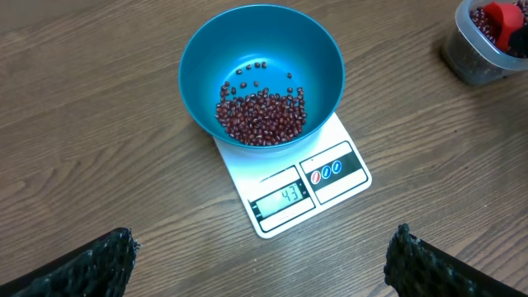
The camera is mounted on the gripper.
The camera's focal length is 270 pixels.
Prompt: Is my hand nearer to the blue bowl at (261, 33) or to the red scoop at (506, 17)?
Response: The blue bowl.

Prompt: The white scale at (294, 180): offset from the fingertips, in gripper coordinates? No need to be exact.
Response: 3 cm to the right, 10 cm down, 20 cm forward.

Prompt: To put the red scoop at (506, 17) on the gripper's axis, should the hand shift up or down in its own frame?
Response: Up.

